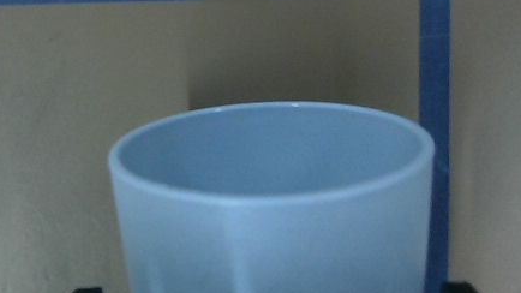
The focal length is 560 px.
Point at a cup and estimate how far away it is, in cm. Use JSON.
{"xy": [274, 219], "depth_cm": 11.1}
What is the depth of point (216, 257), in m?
0.115
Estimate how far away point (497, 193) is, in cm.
18.7
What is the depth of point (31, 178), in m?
0.181
